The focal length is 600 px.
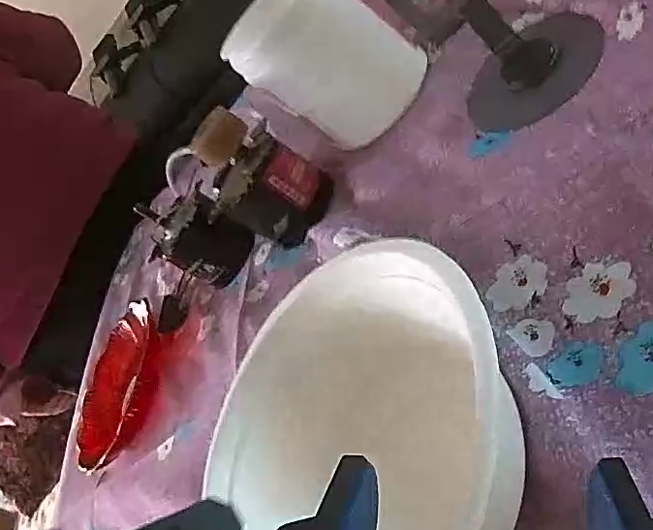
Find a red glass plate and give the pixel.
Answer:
(119, 375)

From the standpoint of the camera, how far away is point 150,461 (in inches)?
16.62

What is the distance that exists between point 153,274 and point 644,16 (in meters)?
0.54

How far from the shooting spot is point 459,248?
25.0 centimetres

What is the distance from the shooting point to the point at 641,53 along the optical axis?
218mm

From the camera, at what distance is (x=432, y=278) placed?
0.18 metres

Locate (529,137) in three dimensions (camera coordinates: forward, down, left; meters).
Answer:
(0.252, -0.059, -0.089)

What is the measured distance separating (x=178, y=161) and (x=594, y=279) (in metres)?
0.34

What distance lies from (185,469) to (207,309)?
0.427 ft

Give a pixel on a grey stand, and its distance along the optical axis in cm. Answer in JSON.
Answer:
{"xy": [537, 63], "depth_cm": 27.3}

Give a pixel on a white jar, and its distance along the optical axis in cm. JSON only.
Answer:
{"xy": [322, 63], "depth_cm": 33.1}

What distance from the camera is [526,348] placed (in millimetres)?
198

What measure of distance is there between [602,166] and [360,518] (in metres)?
0.17

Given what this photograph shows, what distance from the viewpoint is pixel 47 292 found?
790 millimetres

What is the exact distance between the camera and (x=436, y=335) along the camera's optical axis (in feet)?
0.68

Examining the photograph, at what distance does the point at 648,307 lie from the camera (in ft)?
0.54

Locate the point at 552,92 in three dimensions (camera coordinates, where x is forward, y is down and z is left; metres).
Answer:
(0.254, -0.082, -0.101)

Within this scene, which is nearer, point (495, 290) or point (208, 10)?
point (495, 290)

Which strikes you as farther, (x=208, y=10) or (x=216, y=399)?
(x=208, y=10)

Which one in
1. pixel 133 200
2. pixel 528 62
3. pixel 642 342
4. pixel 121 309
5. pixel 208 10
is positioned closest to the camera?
pixel 642 342
